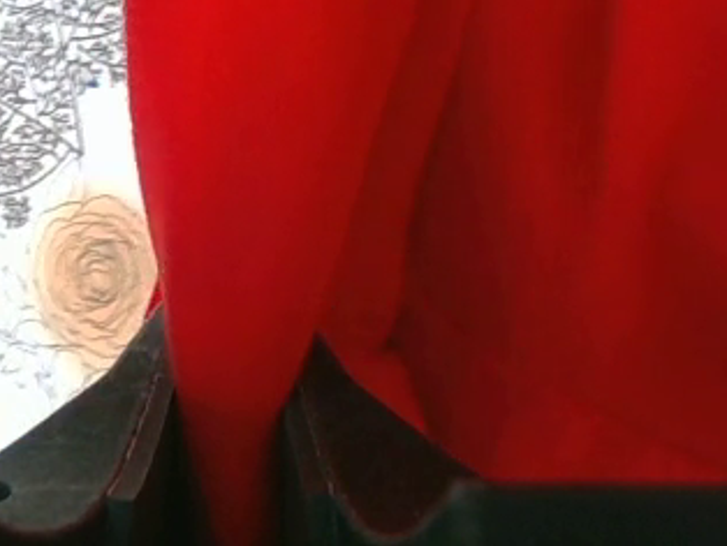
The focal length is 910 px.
Operator: What's the distance to the spot at (77, 355) from the camera position?
Robot: 206 millimeters
Operator: What distance separates the spot at (707, 348) from the spot at (635, 475)?
Robot: 24 millimeters
Operator: Let me know the depth of the spot at (566, 116).
Robot: 155 millimeters
Operator: How far away does the spot at (635, 475) sit from the point where this was shot?
Robot: 160 millimeters
